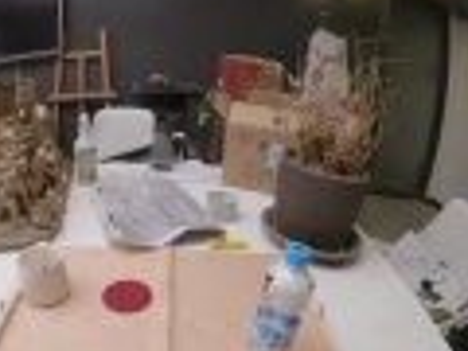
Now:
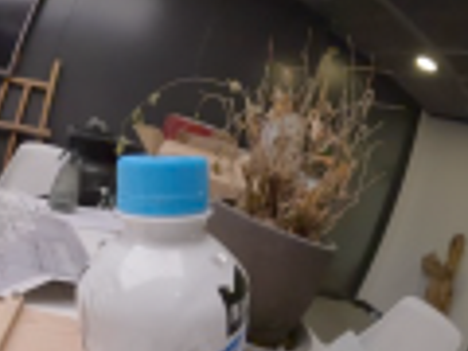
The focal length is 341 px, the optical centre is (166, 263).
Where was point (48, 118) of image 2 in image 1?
[111, 81]
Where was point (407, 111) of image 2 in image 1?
[435, 14]
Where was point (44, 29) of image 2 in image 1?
[78, 4]
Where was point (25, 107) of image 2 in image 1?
[85, 77]
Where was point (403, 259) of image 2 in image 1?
[461, 156]
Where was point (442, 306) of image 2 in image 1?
out of view
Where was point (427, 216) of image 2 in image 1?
out of view
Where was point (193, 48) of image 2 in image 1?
out of view
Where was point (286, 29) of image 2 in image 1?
out of view
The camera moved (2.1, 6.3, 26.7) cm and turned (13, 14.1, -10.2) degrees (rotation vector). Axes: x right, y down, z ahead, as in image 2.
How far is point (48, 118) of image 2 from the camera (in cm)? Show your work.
In image 1: (111, 81)
Lens distortion: too large to triangulate
Depth by eye ≈ 216.6 cm
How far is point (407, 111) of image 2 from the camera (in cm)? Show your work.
In image 1: (435, 14)
Lens distortion: too large to triangulate
Depth by eye ≈ 287.8 cm
